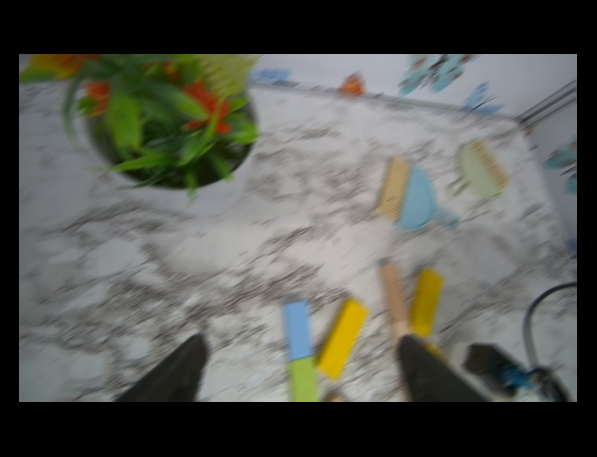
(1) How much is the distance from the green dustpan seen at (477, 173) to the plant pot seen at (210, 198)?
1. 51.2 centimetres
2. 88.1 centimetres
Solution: 1
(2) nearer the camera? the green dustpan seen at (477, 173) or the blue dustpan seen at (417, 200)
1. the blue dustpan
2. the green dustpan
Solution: 1
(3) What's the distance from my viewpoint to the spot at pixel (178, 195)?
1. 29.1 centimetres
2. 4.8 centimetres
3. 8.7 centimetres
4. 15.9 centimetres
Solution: 4
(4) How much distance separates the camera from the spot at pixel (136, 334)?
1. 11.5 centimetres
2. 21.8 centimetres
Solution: 2
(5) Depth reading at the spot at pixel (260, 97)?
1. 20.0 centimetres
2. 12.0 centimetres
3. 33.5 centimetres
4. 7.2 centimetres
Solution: 3
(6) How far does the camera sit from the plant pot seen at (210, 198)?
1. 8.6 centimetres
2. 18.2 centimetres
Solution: 2
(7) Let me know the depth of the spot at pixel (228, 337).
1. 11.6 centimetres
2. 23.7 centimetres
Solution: 2
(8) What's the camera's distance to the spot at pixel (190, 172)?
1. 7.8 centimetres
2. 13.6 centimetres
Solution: 2
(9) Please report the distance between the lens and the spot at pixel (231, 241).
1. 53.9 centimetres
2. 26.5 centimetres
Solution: 2
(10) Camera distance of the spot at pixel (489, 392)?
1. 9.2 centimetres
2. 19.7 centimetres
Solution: 2
